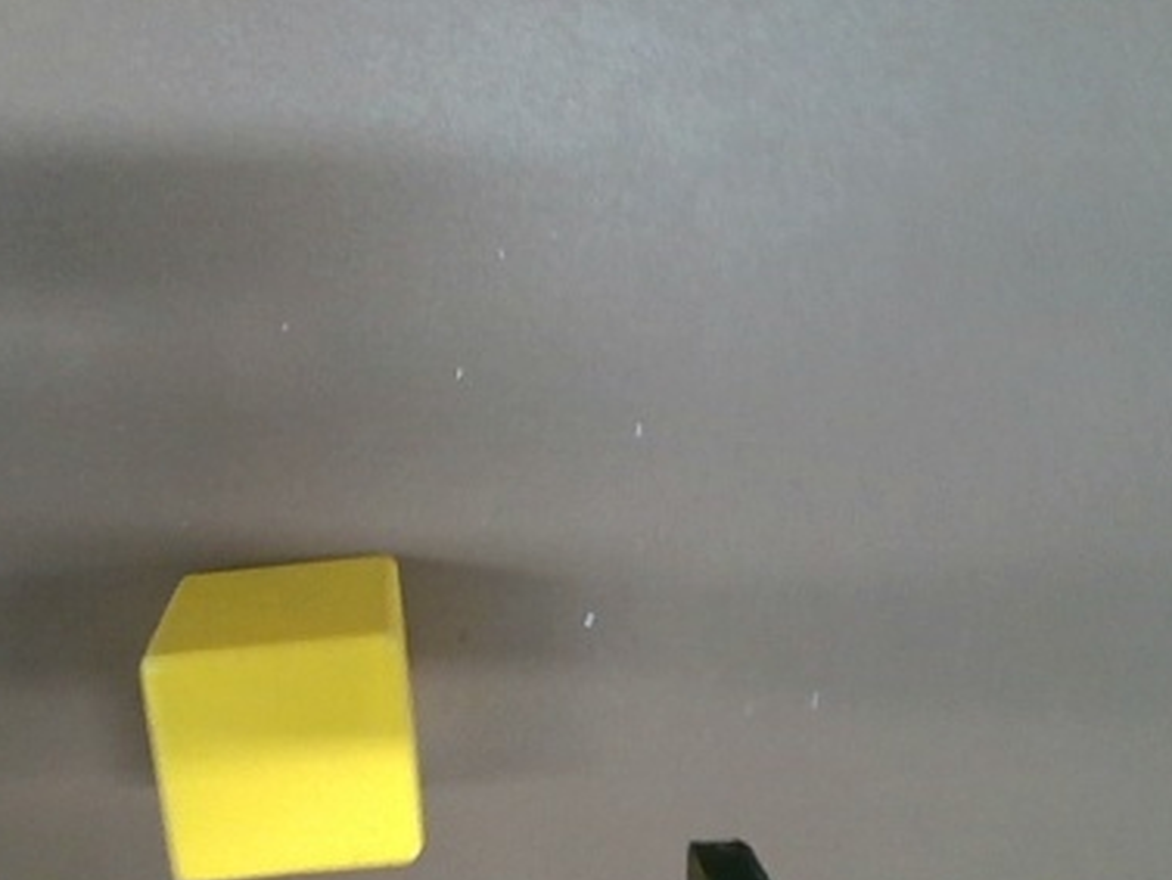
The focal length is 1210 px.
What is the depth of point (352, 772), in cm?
22.7
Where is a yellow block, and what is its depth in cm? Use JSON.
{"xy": [278, 707], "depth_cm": 22.5}
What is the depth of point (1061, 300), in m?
0.264
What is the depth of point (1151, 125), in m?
0.255
